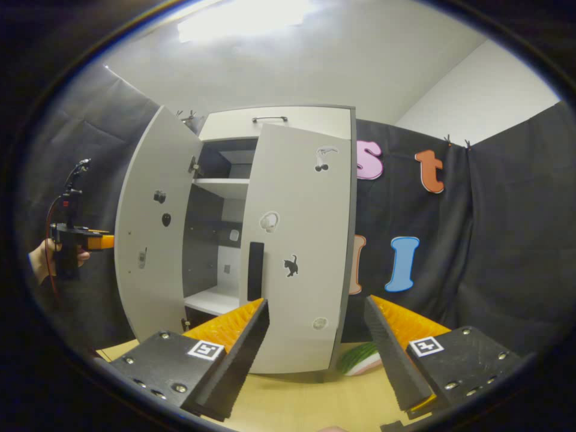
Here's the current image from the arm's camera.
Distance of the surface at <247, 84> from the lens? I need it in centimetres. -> 168.4
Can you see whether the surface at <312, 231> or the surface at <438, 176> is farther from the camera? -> surface at <438, 176>
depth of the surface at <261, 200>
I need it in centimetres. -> 47.7
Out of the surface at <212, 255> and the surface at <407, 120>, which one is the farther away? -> surface at <407, 120>
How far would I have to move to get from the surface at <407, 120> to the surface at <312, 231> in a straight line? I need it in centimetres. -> 224.5
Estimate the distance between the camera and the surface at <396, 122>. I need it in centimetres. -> 200.5
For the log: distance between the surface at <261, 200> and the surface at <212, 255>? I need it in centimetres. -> 42.6
